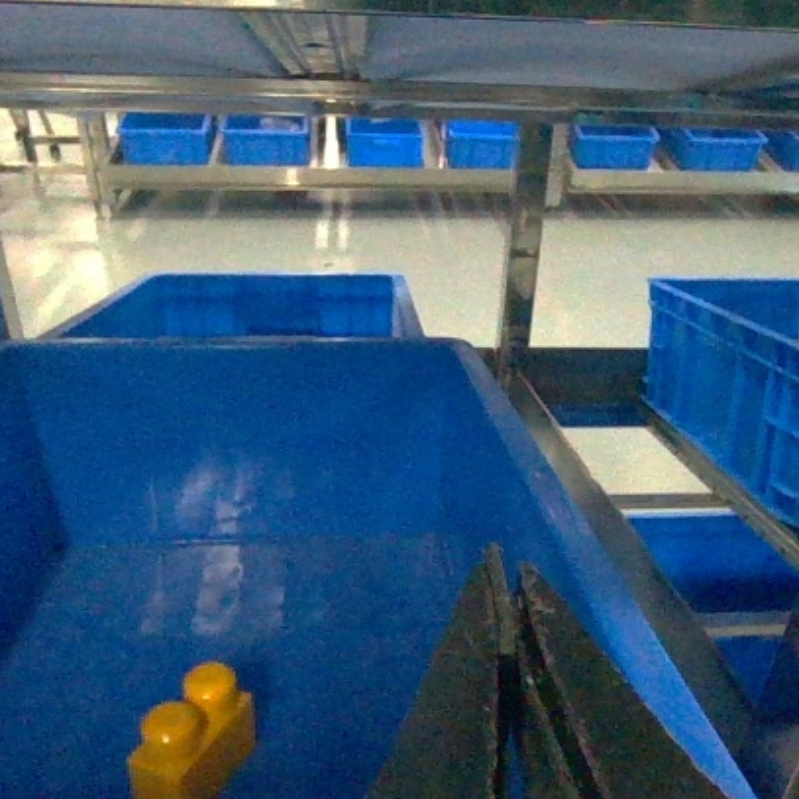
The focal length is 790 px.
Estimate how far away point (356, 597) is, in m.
0.579
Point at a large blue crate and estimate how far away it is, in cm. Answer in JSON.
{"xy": [167, 303], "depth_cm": 102.4}
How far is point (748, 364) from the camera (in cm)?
79.3
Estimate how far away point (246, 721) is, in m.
0.427
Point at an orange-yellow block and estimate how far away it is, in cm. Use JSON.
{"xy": [199, 739], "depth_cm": 38.9}
